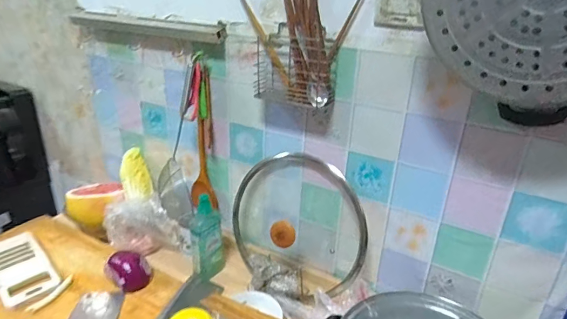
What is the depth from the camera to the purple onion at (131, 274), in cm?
87.1
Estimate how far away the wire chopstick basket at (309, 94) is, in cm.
75.2
